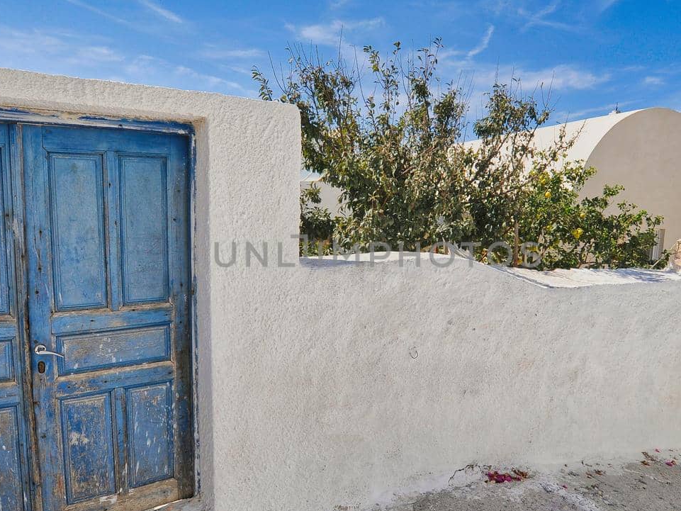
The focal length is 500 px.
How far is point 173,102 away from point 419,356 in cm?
207

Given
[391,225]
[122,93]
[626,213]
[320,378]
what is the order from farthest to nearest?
[626,213] → [391,225] → [320,378] → [122,93]

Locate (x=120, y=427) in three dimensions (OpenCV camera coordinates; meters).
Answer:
(-1.16, 0.91, 2.76)

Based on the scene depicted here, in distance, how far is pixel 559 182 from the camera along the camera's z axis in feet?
17.2

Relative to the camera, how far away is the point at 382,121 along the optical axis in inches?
221

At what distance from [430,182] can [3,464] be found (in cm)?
376

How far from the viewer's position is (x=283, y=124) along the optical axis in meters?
2.75

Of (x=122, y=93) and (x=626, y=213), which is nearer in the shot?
(x=122, y=93)

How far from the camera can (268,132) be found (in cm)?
272

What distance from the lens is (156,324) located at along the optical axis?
9.12 ft

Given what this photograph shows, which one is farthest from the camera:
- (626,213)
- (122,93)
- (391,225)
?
(626,213)

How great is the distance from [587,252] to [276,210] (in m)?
4.23

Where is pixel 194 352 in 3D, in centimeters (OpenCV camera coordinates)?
(-79, 53, 282)

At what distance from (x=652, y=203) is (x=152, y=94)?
1014 cm

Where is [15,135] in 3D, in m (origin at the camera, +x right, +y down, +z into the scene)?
(-1.50, -0.56, 2.45)

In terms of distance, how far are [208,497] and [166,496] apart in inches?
10.2

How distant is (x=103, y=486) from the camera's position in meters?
2.76

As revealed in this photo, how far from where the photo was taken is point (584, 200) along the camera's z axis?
218 inches

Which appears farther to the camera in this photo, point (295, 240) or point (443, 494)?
point (443, 494)

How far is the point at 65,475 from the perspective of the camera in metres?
2.68

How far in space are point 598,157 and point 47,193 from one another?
9047 mm

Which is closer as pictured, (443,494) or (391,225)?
(443,494)

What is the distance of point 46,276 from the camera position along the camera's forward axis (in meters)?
2.55
